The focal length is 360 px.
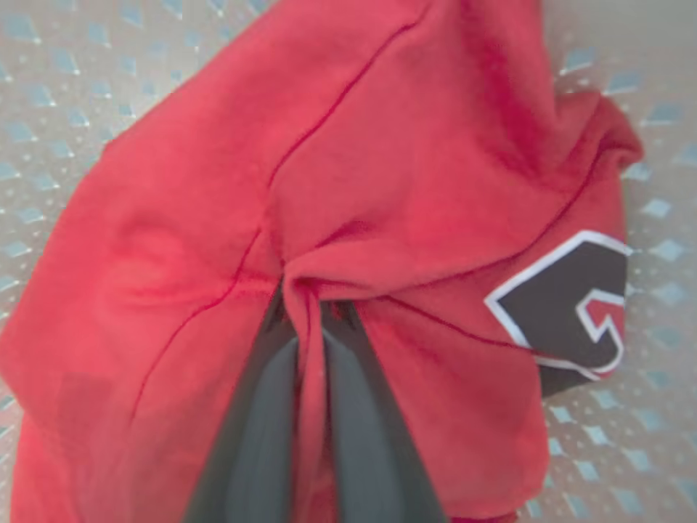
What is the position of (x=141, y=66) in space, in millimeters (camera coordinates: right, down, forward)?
(-71, -67, 114)

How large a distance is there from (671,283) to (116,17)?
0.173 m

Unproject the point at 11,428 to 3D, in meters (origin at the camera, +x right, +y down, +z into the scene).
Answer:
(-0.144, 0.073, 0.139)

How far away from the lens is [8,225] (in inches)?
4.45

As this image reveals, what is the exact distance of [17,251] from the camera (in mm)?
119

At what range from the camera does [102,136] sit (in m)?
0.126

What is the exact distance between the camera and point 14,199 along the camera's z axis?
11.1cm

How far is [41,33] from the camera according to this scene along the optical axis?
89 millimetres

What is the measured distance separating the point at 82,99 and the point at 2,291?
0.077 m

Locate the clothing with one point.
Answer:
(409,167)

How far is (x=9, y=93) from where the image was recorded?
93 mm

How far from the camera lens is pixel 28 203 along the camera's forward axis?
0.117 meters

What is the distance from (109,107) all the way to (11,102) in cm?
3.0

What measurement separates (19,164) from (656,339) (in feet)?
0.658

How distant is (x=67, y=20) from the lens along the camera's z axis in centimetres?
9.0
